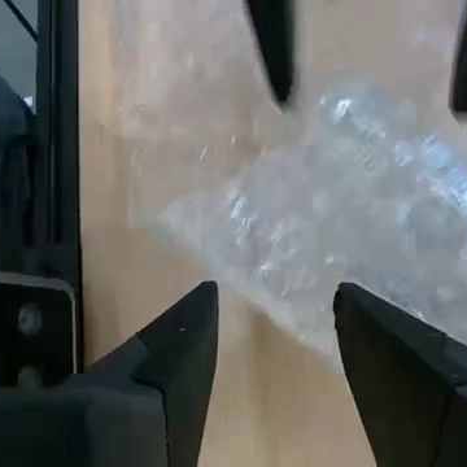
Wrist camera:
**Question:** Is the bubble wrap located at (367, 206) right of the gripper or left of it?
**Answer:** Easy: right.

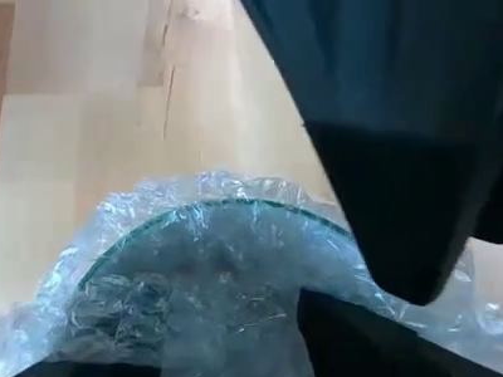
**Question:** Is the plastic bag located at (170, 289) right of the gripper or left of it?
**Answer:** Easy: left.

